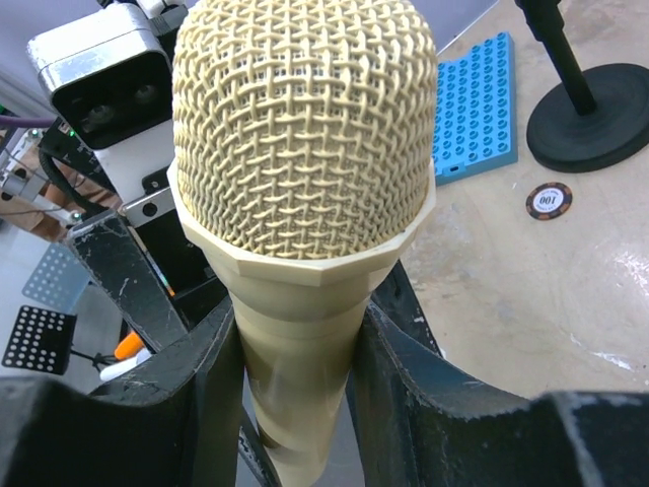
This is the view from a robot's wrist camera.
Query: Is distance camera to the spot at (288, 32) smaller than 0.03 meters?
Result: No
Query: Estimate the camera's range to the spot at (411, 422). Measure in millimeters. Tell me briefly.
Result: The distance between the lens and the spot at (411, 422) is 64 millimeters.
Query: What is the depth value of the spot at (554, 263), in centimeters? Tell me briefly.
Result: In this image, the depth of the spot at (554, 263) is roughly 39.0 centimeters.
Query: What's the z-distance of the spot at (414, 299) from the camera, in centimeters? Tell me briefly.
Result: The spot at (414, 299) sits 46.8 centimeters from the camera.
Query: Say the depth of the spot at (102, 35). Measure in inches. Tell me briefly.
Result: The spot at (102, 35) is at a depth of 5.8 inches.
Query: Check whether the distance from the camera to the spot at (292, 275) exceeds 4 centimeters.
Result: Yes
